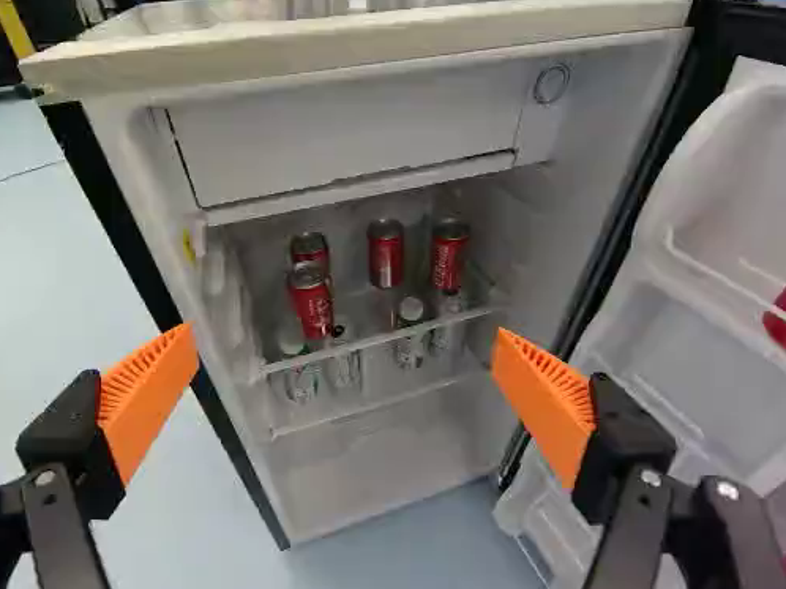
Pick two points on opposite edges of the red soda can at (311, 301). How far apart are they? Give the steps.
Physical size ~ 11.5 cm
Opposite edges: (302, 262), (321, 339)
Size in the image = sqrt((321 - 302)**2 + (339 - 262)**2) = 79 px
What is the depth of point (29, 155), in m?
2.268
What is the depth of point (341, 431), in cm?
77.3
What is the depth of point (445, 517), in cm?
70.3
